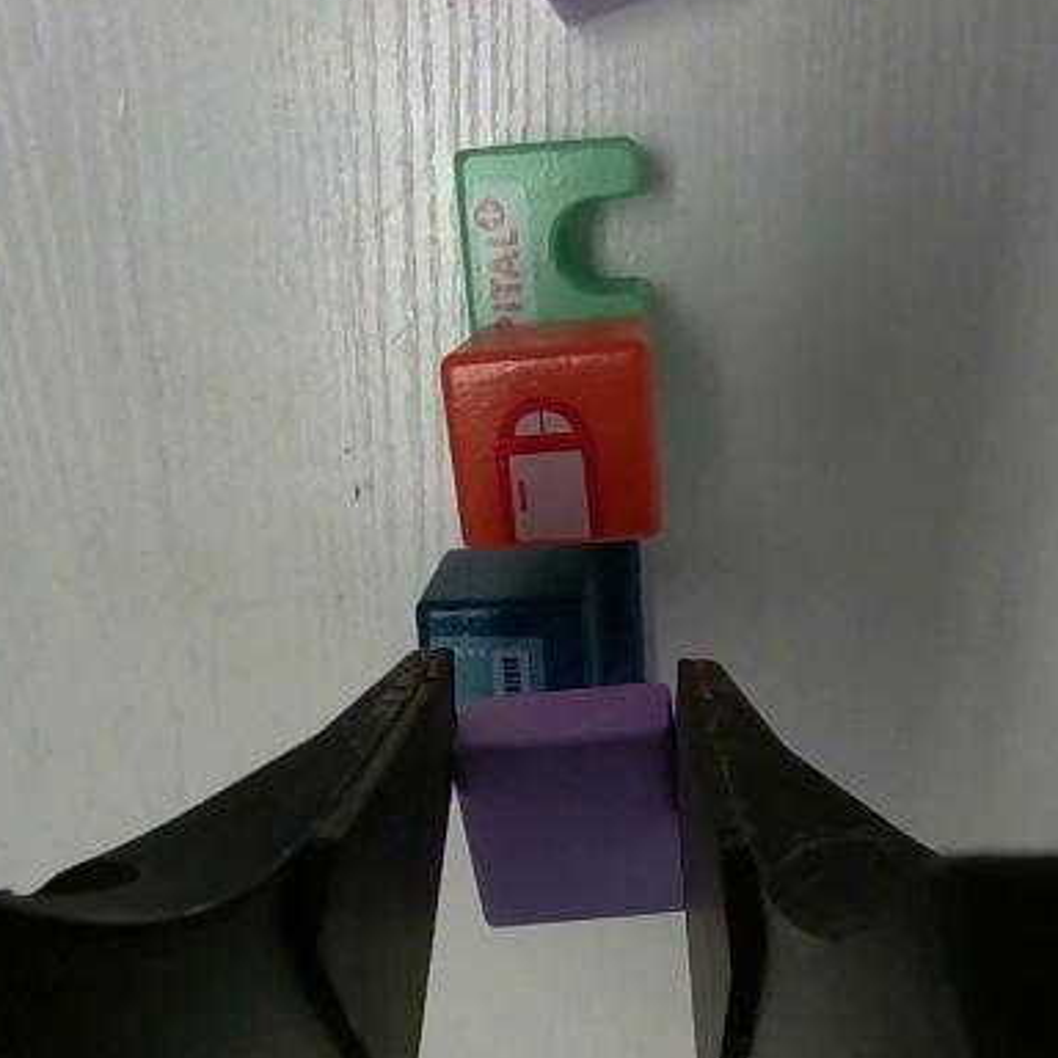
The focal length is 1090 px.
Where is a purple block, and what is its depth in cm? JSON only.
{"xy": [560, 772], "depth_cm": 14.3}
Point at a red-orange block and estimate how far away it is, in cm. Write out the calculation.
Pixel: (549, 406)
Opposite edges: (452, 441), (653, 426)
Span in the image = √((653 - 452)² + (441 - 426)²) = 202 px
Actual span ≈ 2.9 cm
Depth = focal length · actual span / span in the image = 1090 · 2.9 / 202 = 15.6 cm
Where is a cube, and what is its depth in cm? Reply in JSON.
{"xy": [544, 618], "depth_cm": 18.2}
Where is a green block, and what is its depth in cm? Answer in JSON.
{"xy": [530, 194], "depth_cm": 17.4}
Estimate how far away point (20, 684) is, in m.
0.243
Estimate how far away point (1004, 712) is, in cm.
23.2
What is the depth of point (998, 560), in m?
0.221
